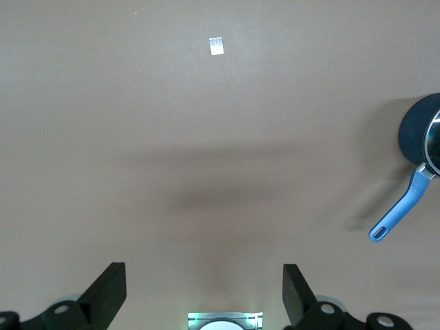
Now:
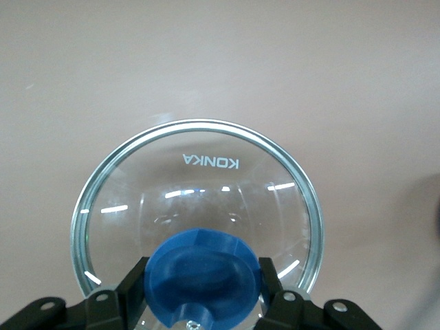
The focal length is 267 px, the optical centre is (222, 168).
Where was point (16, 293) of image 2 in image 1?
[116, 149]
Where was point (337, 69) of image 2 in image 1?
[339, 12]
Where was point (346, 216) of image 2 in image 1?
[334, 120]
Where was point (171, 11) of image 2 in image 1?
out of view
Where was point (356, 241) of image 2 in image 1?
[340, 140]
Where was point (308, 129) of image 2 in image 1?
[314, 55]
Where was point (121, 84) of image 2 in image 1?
[192, 13]
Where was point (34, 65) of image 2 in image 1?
out of view
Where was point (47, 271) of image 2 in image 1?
[134, 137]
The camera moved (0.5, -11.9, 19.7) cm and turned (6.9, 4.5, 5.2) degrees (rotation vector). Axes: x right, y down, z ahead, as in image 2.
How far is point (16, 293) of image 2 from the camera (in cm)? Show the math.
Match in image 1: (116, 149)
Lens distortion: small
With the camera's turn undone = (116, 149) rotated by (-6.9, -4.5, -5.2) degrees = (91, 192)
Disparity in y = 192 - 293 = -101 px
Pixels from centre = 192 - 168 = 24 px
Depth = (focal length * move down - pixels from centre * move ahead) / disparity = (267 * (-11.9) - 24 * 19.7) / (-101) = (-3177.3 - 472.8) / (-101) = -3650.1 / (-101) = 36.1 cm
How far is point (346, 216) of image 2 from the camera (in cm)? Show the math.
Match in image 1: (334, 120)
Lens distortion: small
With the camera's turn undone = (334, 120) rotated by (-6.9, -4.5, -5.2) degrees = (305, 145)
Disparity in y = 145 - 216 = -71 px
Pixels from centre = 145 - 168 = -23 px
Depth = (focal length * move down - pixels from centre * move ahead) / disparity = (267 * (-11.9) - (-23) * 19.7) / (-71) = (-3177.3 - (-453.1)) / (-71) = -2724.2 / (-71) = 38.4 cm
